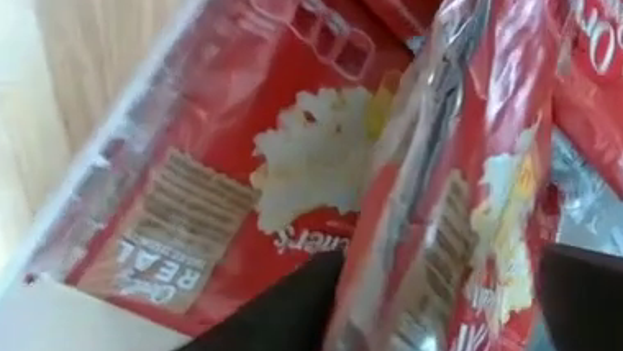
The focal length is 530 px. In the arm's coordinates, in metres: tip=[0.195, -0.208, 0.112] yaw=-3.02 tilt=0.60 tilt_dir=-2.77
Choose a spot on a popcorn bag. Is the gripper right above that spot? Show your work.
Popcorn bag: at (435, 256)
Where the gripper would land: (440, 272)
Gap right in the picture: about -0.006 m
Gap up in the picture: about 0.007 m
Picture right, in the arm's axes = (cos(yaw), sin(yaw)) = (cos(-3.02), sin(-3.02)) = (-0.993, -0.121)
Picture up, in the arm's axes = (-sin(yaw), cos(yaw)) = (0.121, -0.993)
Move = gap right * picture right + gap up * picture up = -0.006 * (-0.993, -0.121) + 0.007 * (0.121, -0.993) = (0.007, -0.006) m
Target = tip + move = (0.195, -0.208) + (0.007, -0.006) = (0.202, -0.214) m
Distance to move = sqrt(0.007^2 + (-0.006)^2) = 0.009 m
Lined up (within 0.02 m)? 0.009 < 0.02, so yes
